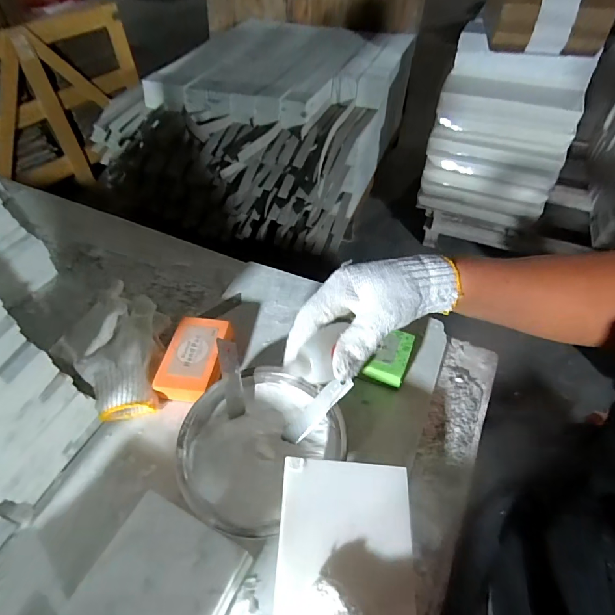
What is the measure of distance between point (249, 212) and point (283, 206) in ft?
0.554

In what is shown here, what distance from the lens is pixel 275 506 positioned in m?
0.313

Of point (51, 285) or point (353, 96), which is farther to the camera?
point (353, 96)

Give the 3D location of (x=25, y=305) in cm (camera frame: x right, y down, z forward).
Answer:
(-38.6, -0.3, 52.7)

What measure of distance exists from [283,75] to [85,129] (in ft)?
3.929

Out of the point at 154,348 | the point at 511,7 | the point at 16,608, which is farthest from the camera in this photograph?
the point at 511,7

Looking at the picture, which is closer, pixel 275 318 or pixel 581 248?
pixel 275 318

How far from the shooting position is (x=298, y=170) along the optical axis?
1.421 m

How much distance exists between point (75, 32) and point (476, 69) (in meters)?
1.745

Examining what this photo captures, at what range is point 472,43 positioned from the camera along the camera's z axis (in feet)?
4.186

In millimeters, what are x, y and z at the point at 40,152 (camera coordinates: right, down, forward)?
(-1298, -754, 1874)

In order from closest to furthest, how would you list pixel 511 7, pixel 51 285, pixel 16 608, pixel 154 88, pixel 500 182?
pixel 16 608 < pixel 51 285 < pixel 511 7 < pixel 500 182 < pixel 154 88

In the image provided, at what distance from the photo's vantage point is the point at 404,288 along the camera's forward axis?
12.09 inches

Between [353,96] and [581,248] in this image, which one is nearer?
[581,248]

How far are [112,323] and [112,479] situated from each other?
0.158m

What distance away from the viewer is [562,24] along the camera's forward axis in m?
1.122

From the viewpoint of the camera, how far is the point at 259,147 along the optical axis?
1.441 meters

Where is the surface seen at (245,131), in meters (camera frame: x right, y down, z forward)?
(-0.248, -0.701, 1.537)

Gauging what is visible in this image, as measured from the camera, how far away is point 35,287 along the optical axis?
0.534 meters

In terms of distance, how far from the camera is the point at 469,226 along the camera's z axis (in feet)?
5.251

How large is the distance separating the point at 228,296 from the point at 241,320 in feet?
0.153

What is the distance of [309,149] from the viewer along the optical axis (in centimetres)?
143.5

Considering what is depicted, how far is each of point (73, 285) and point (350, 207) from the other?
4.032ft
